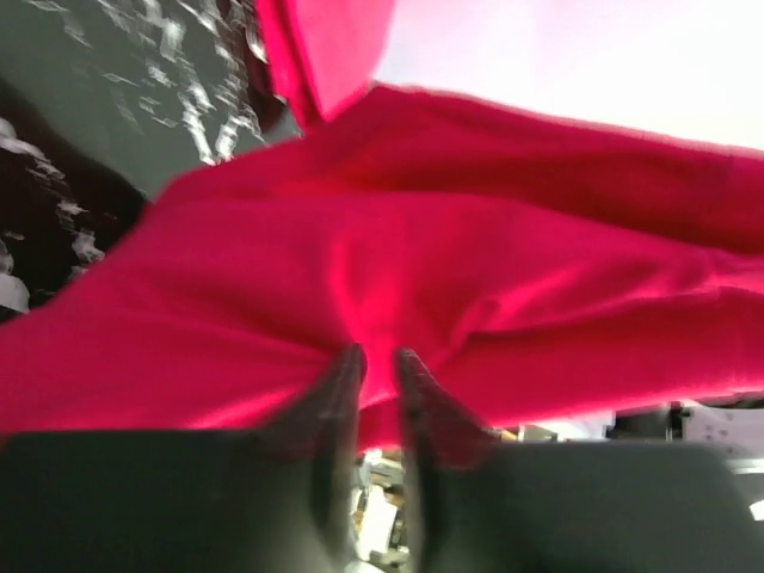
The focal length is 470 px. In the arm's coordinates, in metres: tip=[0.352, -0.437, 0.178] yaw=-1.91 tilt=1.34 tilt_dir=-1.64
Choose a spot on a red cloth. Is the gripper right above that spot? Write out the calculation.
Red cloth: at (566, 267)
Where the gripper would land: (311, 339)
Offset right in the picture ≈ 0.035 m
Offset up in the picture ≈ 0.020 m
Picture right, in the arm's axes = (cos(yaw), sin(yaw)) = (cos(-1.91), sin(-1.91)) = (-0.333, -0.943)
Picture up, in the arm's axes = (-sin(yaw), cos(yaw)) = (0.943, -0.333)
Move = offset right * picture right + offset up * picture up = 0.035 * (-0.333, -0.943) + 0.020 * (0.943, -0.333) = (0.007, -0.040) m
Goal = tip + move = (0.352, -0.437) + (0.007, -0.040) = (0.359, -0.477) m
Length of the move = sqrt(0.007^2 + (-0.040)^2) = 0.041 m
Lined up (within 0.02 m)? 0.041 >= 0.02, so no
